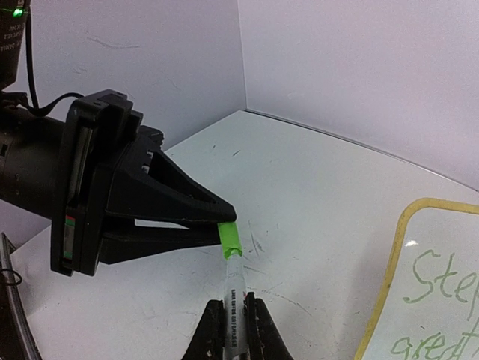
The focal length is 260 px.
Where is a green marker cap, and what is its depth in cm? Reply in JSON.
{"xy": [228, 230], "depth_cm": 15.7}
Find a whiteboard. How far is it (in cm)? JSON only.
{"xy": [424, 318], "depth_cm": 13.2}
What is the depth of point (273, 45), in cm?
61.6
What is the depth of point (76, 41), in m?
0.38
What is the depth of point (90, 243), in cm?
11.9
